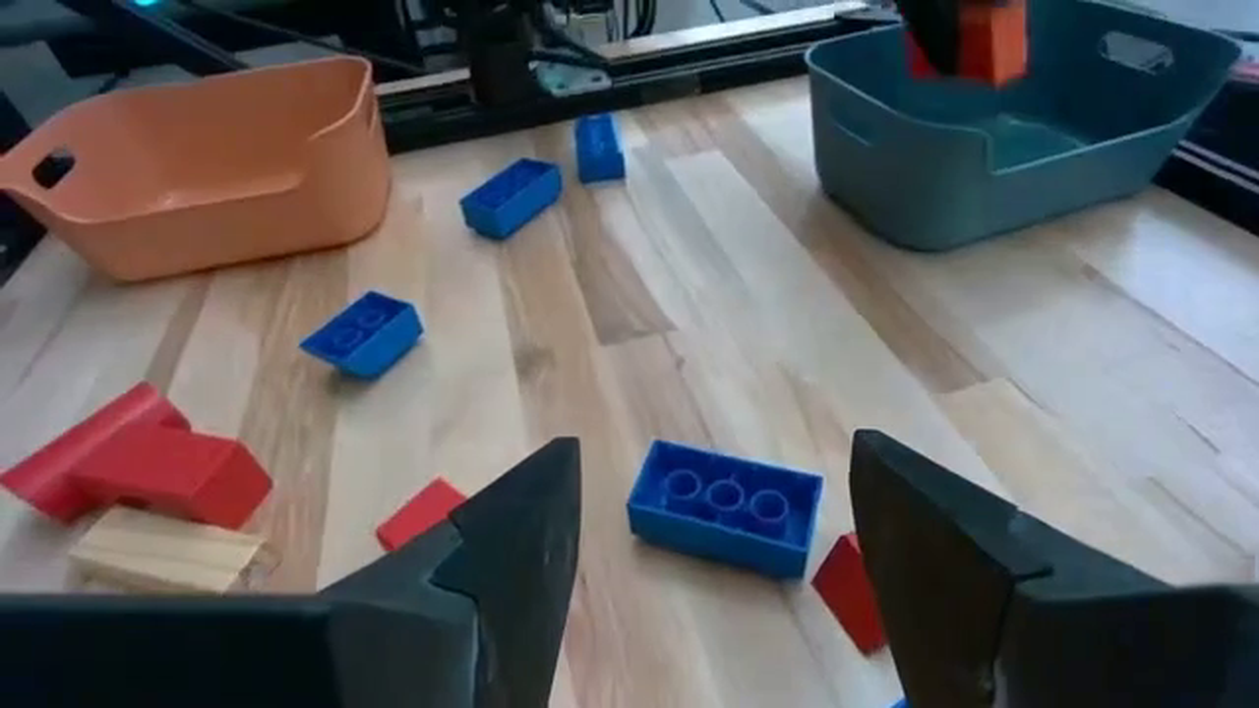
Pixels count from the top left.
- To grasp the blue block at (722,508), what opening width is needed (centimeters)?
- Best guess: 4 centimetres.
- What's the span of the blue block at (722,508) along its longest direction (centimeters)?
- Looks like 6 centimetres.
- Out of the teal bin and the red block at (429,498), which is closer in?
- The red block is nearer the lens.
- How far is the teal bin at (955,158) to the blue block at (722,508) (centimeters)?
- ~21 centimetres
